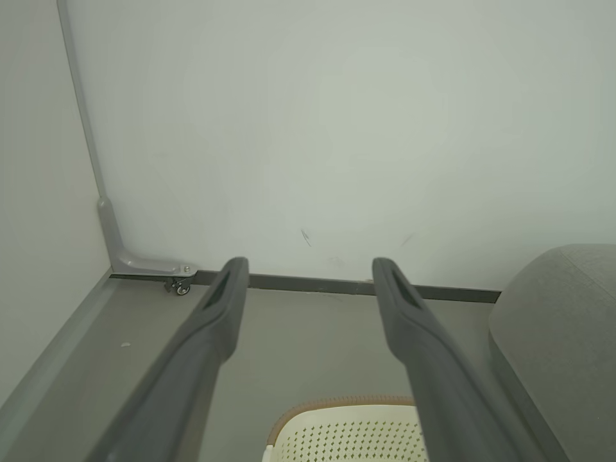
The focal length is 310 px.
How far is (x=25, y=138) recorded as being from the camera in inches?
21.32

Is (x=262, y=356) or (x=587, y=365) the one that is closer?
(x=587, y=365)

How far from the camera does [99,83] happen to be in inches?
26.69

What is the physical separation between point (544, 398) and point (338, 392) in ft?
1.261

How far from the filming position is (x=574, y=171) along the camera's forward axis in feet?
2.464

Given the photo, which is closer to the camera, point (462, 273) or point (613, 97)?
point (613, 97)

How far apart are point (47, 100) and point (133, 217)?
0.316 meters

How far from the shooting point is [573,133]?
2.308 feet

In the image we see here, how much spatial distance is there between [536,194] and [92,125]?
3.587 ft

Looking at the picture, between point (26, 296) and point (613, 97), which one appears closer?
point (26, 296)

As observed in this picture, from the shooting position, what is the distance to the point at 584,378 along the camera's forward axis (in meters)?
0.441

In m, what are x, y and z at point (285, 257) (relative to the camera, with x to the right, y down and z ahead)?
(-0.063, 0.076, 0.885)

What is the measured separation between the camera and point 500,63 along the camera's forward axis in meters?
0.644

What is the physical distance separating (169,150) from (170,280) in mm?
342

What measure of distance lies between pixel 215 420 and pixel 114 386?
0.738ft

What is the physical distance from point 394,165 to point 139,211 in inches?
25.78

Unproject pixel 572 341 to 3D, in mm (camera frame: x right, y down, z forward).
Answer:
(433, 181, 475)

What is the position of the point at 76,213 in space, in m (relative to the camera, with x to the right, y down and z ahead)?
(-0.505, -0.039, 0.686)

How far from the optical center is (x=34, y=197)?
22.21 inches

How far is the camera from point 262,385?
0.657m

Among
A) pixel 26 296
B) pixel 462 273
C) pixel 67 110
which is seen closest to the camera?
pixel 26 296

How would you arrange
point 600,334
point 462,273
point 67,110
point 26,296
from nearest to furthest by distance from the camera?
point 600,334 → point 26,296 → point 67,110 → point 462,273

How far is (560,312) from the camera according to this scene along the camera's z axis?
512 millimetres
